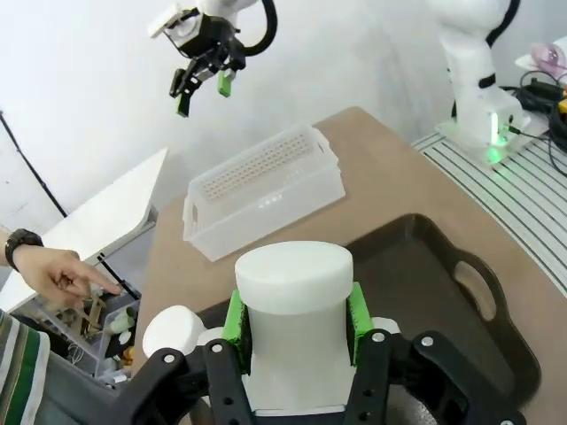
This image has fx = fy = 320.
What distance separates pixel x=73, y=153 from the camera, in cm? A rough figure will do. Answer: 128
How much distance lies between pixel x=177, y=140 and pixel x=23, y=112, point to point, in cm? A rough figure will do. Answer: 81
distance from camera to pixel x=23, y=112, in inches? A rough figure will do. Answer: 43
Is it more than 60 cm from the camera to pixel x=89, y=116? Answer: yep
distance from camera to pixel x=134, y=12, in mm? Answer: 1004
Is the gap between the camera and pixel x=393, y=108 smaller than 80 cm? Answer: nope
